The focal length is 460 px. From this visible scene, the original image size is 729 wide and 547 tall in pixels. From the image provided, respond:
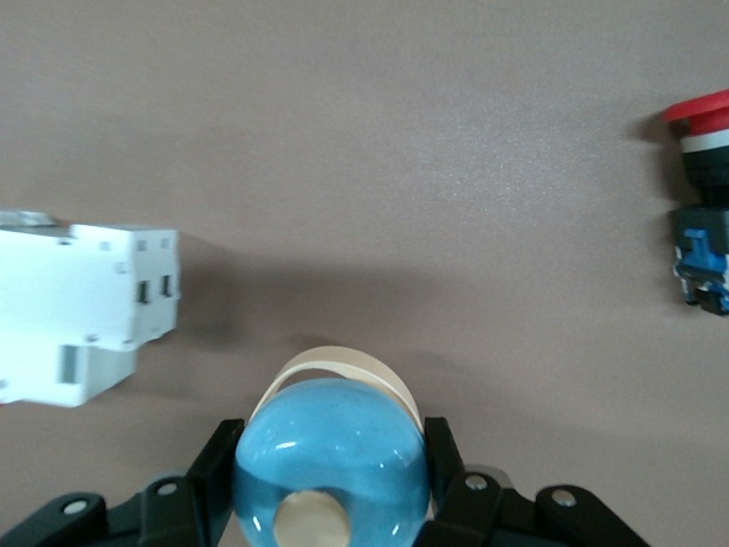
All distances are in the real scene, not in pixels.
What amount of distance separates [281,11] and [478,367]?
0.527ft

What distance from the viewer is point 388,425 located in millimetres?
124

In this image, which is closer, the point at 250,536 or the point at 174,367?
the point at 250,536

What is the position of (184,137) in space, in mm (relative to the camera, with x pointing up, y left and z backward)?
(54, 72, -183)

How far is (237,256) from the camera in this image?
7.38 inches

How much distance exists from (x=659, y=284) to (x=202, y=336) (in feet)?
0.610

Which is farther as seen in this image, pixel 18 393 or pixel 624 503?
pixel 624 503

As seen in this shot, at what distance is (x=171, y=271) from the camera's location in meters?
0.185

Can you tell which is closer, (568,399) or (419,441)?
(419,441)

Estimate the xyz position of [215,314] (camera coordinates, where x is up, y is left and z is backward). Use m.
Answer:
(-0.017, 0.062, -0.191)

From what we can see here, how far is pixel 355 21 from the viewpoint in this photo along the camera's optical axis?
0.571ft

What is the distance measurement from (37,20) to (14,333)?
0.403ft

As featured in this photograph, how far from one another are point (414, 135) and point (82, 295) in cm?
13.4

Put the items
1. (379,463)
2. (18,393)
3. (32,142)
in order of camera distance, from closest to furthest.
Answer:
(379,463), (18,393), (32,142)

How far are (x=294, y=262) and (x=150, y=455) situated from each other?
0.351 ft

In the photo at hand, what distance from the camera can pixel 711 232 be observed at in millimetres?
155

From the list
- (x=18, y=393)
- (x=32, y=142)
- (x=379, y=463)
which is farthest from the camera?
(x=32, y=142)

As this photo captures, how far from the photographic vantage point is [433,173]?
180mm

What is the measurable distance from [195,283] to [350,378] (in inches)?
3.45

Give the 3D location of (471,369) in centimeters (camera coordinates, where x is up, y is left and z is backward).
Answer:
(-3.9, -4.4, -18.7)

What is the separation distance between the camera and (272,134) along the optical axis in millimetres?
181

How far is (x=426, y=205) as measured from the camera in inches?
7.13

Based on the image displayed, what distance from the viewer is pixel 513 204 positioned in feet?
0.588
